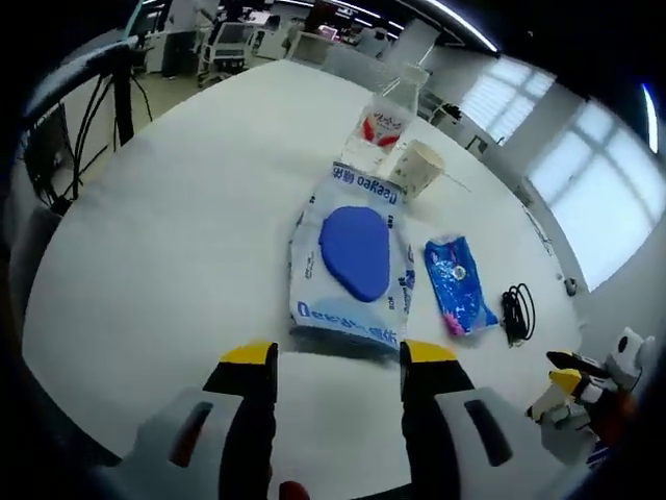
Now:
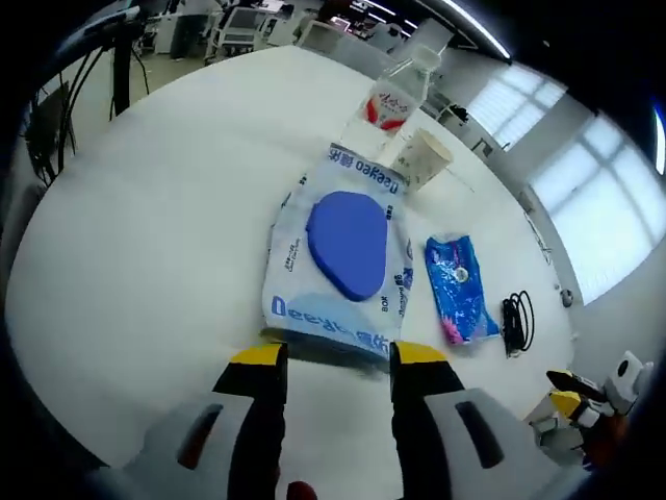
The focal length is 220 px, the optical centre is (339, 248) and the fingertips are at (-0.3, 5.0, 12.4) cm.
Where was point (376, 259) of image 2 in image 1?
[380, 265]
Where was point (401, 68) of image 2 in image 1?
[391, 88]
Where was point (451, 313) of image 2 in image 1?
[452, 308]
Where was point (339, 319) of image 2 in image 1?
[353, 317]
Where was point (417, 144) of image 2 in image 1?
[412, 156]
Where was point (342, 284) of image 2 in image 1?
[354, 288]
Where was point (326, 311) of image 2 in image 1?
[342, 311]
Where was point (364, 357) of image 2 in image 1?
[377, 348]
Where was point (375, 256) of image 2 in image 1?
[379, 262]
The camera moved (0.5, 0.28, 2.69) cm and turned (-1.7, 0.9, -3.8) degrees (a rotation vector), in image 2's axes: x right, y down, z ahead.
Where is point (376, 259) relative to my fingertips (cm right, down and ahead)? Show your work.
Match in image 1: (380, 265)
Lens distortion: small
Corrected for the turn = (380, 265) rotated by (1.7, -0.9, 3.8) degrees = (375, 261)
Parallax in y = 261 - 259 = 2 px, too small to triangulate
Estimated depth ~ 18.4 cm
Right of the camera = (x - centre x) * depth / focal length = (376 - 339) * 18.4 / 220 = 3.1 cm
Down from the camera = (y - centre y) * depth / focal length = (259 - 248) * 18.4 / 220 = 0.9 cm
Offset = (right, down, depth) - fingertips = (3.1, 0.9, 18.4) - (-0.3, 5.0, 12.4) = (3.4, -4.1, 6.0) cm
Is that point where the fingertips would close? no
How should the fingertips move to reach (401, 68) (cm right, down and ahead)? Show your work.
Match in image 1: (391, 88)
Lens distortion: too large to triangulate
Estimated depth ~ 16.5 cm
Right of the camera ~ 6.4 cm
Down from the camera ~ -18.7 cm
Offset = (right, down, depth) - fingertips = (6.4, -18.7, 16.5) - (-0.3, 5.0, 12.4) = (6.7, -23.7, 4.1) cm
Is that point where the fingertips would close? no
